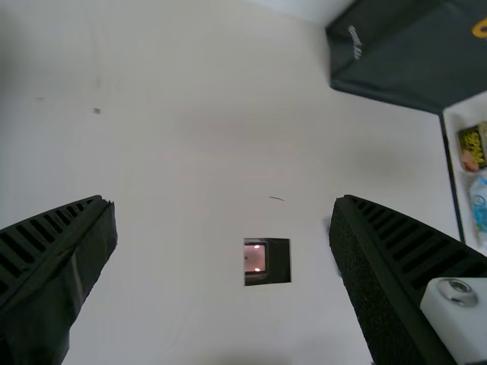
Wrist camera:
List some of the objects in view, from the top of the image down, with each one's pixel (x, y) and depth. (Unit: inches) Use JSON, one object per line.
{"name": "black bag", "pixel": [429, 55], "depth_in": 18.5}
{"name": "yellow and black package", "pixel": [472, 141], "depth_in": 24.7}
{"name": "blue and white package", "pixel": [478, 191], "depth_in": 24.1}
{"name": "small black square", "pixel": [266, 260], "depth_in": 15.9}

